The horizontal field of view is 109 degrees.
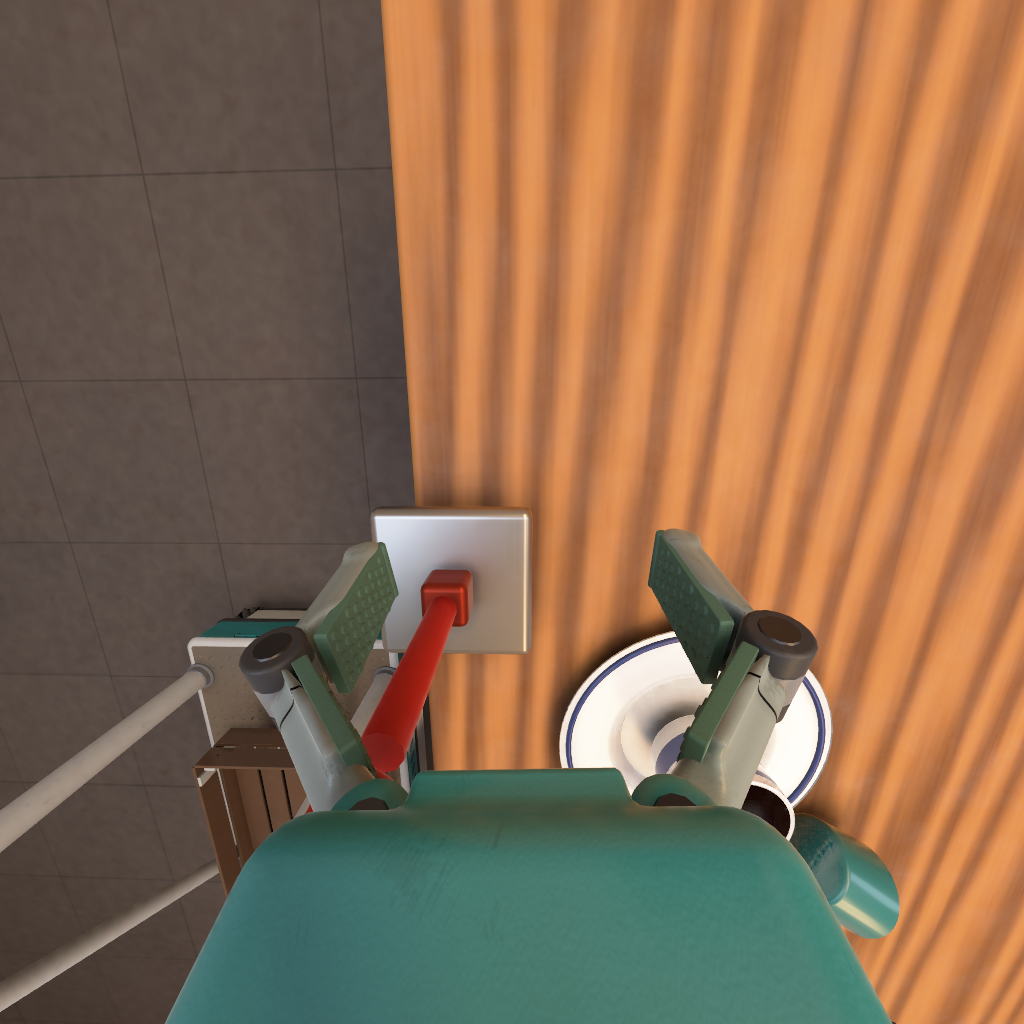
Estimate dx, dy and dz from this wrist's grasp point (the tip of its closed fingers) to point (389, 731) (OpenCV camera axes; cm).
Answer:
(-5.2, 7.0, 1.0)

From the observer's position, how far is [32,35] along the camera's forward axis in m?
0.86

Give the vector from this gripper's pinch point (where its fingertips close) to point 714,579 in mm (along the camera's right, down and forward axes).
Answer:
(54, 0, -34)

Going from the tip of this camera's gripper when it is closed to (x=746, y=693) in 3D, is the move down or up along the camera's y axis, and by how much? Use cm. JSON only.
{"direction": "down", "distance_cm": 1.8}

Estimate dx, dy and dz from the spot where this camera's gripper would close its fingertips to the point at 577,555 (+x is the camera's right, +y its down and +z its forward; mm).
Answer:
(59, 23, 207)

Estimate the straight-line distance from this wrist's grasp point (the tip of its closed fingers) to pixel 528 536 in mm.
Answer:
148

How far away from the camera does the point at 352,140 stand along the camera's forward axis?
0.90 meters

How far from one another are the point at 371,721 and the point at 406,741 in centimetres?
1.7

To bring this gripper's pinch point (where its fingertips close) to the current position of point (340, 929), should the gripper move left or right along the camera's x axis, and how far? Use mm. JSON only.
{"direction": "left", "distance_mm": 21}

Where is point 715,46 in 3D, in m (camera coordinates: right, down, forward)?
(0.142, -0.325, 0.251)

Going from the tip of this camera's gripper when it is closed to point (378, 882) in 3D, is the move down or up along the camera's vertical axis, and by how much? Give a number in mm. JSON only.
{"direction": "down", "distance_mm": 23}

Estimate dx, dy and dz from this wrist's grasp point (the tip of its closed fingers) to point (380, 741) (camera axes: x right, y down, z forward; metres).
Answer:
(-0.056, 0.073, 0.009)

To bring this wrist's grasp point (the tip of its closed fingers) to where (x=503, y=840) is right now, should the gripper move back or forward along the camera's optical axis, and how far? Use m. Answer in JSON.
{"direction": "back", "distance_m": 0.091}

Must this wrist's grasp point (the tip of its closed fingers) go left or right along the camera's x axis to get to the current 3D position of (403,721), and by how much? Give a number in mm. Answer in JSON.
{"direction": "left", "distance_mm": 49}

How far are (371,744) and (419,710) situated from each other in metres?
0.03

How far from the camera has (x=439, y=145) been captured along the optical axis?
269 mm

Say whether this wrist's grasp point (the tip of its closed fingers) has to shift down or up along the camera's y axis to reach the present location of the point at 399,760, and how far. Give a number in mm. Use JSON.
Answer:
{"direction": "down", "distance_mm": 82}

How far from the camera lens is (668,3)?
0.25m

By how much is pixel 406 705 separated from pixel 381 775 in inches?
1.47

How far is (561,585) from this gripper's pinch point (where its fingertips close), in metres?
0.23
